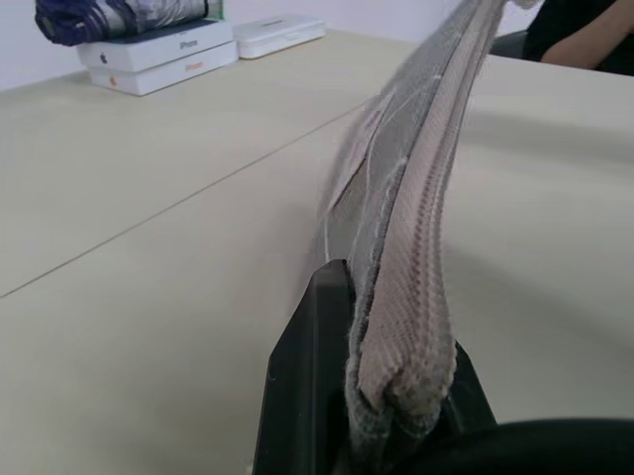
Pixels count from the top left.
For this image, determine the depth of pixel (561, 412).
That's 15.2 cm.

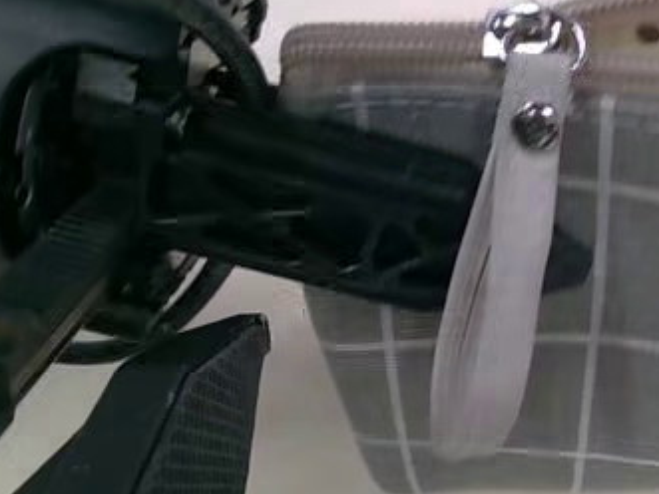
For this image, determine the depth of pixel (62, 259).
That's 11.2 cm.

